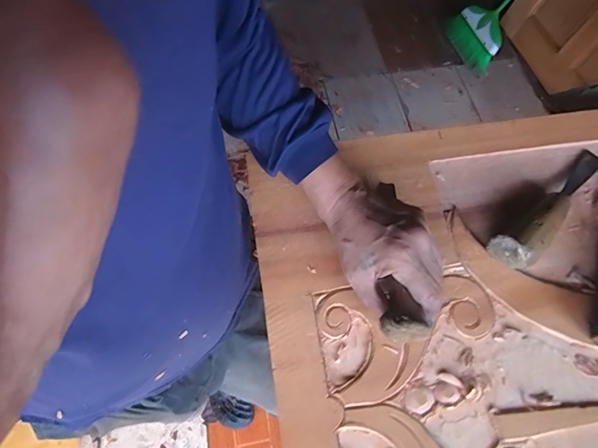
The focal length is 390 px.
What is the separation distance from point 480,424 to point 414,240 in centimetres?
18.0

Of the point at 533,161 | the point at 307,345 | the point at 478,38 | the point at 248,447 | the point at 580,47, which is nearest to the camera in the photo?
the point at 307,345

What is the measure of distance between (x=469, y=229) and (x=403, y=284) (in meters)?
0.133

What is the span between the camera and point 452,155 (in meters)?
0.467

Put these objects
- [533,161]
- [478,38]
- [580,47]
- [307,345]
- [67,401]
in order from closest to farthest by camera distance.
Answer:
[67,401], [307,345], [533,161], [580,47], [478,38]

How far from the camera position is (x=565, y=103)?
55.7cm

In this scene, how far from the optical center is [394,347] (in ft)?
1.249

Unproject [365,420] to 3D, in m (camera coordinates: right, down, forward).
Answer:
(0.060, 0.178, 0.357)

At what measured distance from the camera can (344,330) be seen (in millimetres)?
388

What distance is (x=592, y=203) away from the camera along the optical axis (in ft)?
1.465

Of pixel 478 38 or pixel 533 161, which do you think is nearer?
pixel 533 161

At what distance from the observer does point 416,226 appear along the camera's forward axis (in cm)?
35.8

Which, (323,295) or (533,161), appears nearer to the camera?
(323,295)

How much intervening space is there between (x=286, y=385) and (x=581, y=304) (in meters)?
0.310

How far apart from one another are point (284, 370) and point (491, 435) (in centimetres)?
19.5

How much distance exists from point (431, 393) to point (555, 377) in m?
0.122

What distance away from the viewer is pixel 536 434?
1.150 ft

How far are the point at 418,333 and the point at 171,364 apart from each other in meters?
0.210

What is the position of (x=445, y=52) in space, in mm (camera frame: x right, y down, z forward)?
(693, -813, 1839)

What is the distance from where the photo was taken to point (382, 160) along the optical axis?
1.518 feet

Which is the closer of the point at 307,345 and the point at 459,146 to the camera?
the point at 307,345

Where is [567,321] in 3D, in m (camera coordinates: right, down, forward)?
(0.271, 0.098, 0.391)

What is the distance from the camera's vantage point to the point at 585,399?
1.195 feet
